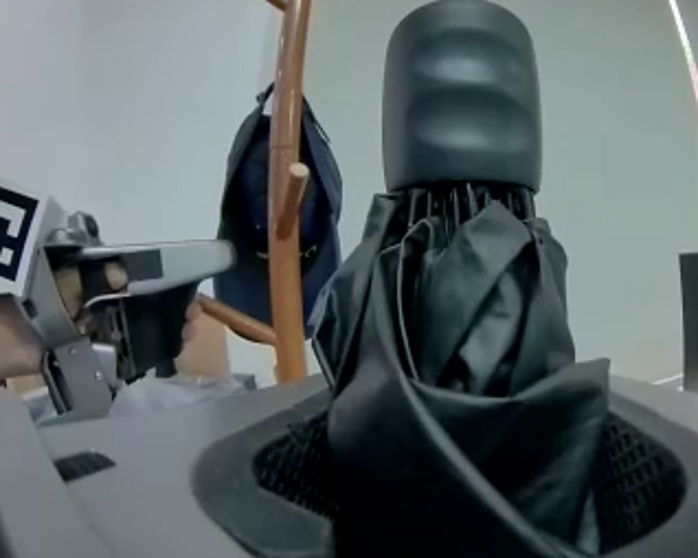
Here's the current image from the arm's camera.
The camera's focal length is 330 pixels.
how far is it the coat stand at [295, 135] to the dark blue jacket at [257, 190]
Around 0.079 m.
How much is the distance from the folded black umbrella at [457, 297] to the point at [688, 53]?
Around 1.910 m.
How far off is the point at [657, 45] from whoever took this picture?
Around 0.789 m.
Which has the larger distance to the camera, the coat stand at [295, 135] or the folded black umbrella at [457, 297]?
The coat stand.
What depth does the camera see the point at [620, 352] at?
Around 1.010 m.
